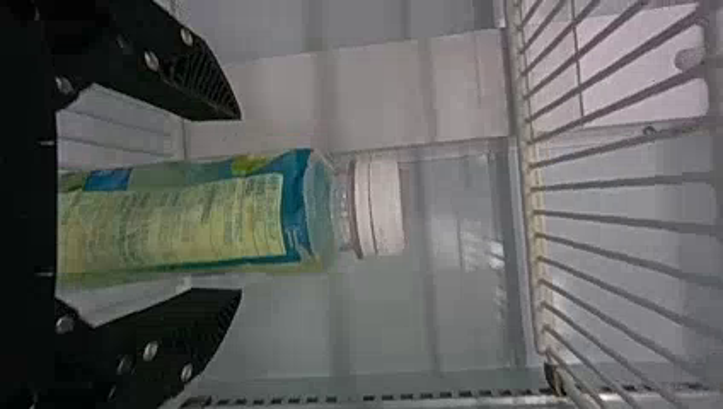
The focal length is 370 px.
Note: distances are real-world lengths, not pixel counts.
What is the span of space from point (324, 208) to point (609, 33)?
0.147 meters

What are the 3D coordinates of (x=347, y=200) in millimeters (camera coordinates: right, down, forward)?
(-8, -1, 144)

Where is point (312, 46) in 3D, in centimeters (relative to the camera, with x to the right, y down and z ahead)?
(-4.6, -13.2, 31.2)

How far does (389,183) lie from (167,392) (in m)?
0.105

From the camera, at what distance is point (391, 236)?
141 millimetres

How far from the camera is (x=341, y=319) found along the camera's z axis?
0.319 meters

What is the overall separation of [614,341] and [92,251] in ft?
1.159

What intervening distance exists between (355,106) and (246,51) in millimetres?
110

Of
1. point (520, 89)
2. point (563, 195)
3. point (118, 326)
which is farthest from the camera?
point (563, 195)

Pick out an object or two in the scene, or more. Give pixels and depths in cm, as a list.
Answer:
- bottle [179,218]: 13.8 cm

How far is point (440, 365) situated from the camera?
1.025 ft

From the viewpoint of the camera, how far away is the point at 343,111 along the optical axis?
0.295 meters

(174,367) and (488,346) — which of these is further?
(488,346)

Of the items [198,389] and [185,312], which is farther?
[198,389]

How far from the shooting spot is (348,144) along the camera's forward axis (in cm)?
29.7

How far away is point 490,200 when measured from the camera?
304mm

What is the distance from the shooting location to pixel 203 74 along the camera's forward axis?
6.28 inches

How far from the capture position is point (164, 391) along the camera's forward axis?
0.120m
